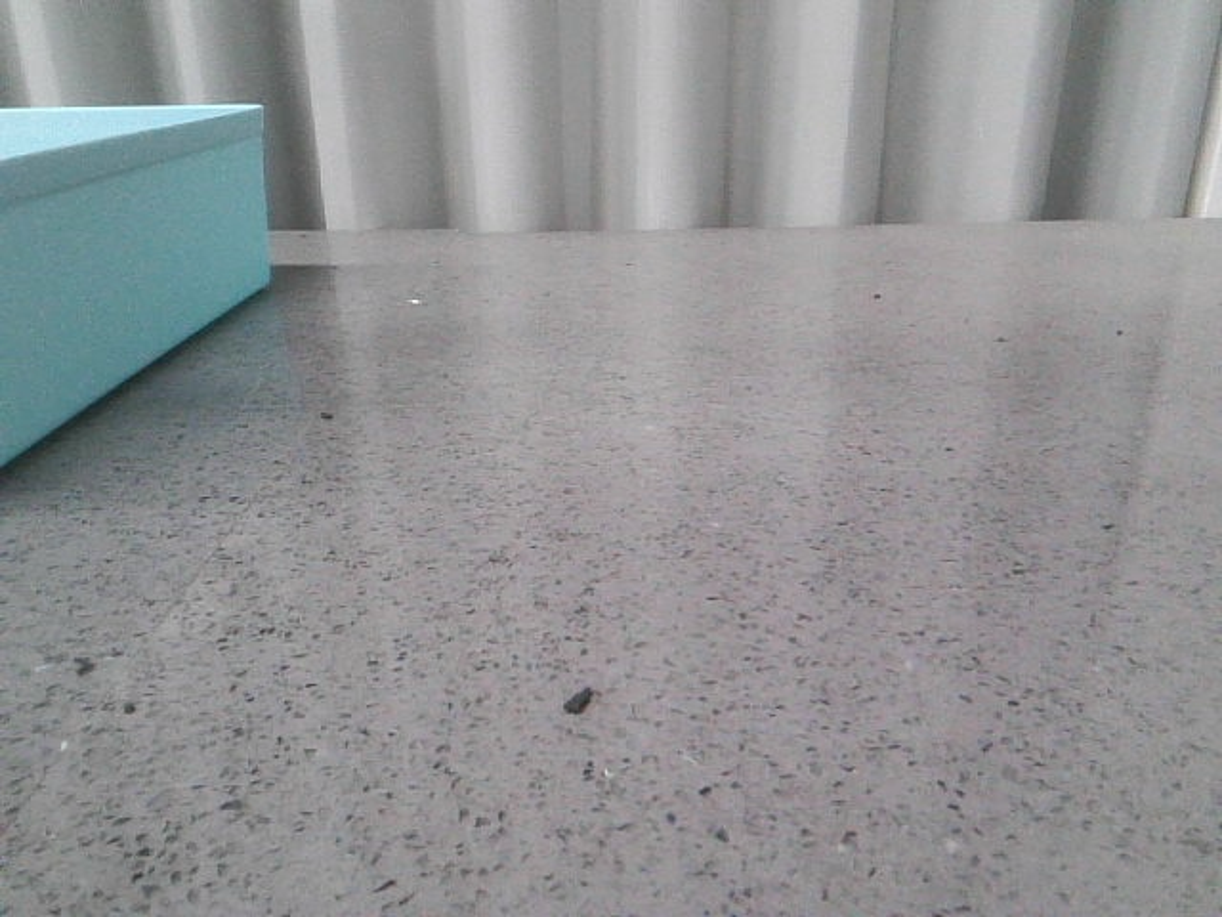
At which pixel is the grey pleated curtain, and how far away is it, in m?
(379, 113), 0.717 m
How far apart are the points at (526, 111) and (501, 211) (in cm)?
7.4
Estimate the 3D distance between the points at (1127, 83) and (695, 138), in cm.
32.6
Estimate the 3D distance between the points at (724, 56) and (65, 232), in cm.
55.4
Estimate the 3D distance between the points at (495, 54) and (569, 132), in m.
0.095
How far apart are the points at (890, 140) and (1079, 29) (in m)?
0.166
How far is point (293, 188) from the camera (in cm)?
80.6
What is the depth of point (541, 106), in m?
0.713
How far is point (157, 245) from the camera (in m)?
0.431
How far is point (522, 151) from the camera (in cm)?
70.5
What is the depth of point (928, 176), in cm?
75.2
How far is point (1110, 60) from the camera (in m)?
0.720
